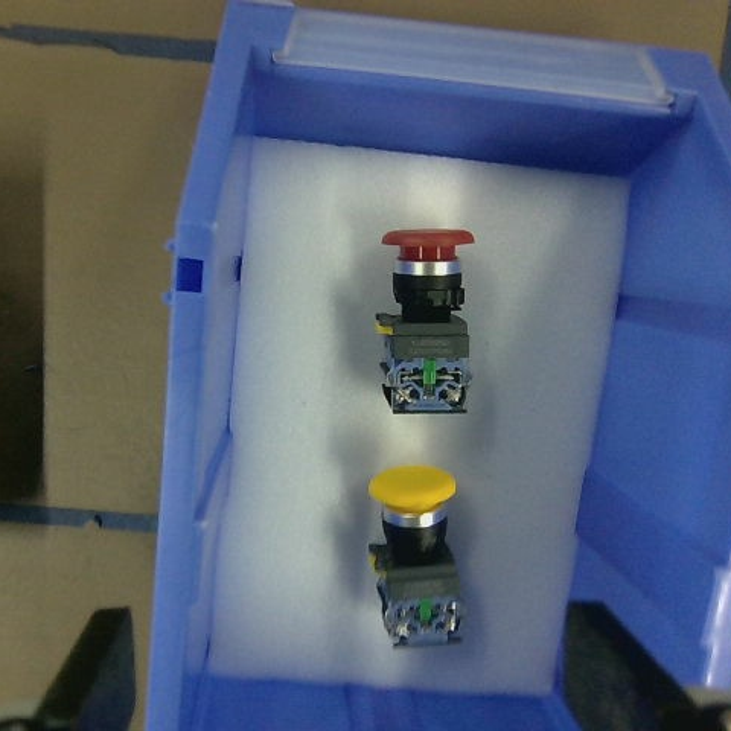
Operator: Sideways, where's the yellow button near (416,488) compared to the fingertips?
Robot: 43 mm right.
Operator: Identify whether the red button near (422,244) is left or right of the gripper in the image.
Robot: Right.
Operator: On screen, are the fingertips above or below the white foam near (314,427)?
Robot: Below.
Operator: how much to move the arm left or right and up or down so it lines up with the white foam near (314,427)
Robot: 2 mm left / 9 mm up.
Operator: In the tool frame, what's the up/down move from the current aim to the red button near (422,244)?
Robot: 92 mm up.
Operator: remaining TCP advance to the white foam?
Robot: Approximately 177 mm.
